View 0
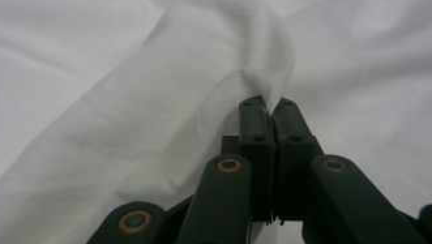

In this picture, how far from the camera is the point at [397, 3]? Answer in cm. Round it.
18 cm
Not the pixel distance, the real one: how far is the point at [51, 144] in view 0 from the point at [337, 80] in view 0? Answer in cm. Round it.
17 cm
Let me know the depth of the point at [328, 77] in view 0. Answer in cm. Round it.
17 cm
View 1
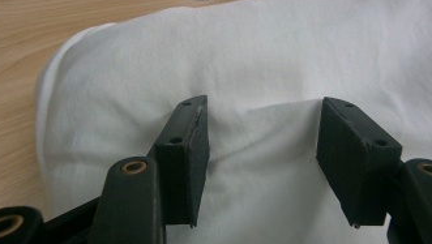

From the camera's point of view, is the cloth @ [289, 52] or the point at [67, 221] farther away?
The cloth @ [289, 52]
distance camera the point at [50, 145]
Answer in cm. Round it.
11 cm
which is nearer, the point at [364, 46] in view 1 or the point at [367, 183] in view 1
The point at [367, 183] in view 1
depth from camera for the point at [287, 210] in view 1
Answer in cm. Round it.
10 cm
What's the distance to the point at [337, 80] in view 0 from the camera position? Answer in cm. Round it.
17 cm
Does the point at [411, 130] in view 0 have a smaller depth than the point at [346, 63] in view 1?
No
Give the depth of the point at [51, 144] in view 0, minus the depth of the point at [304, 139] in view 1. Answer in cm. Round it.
7 cm
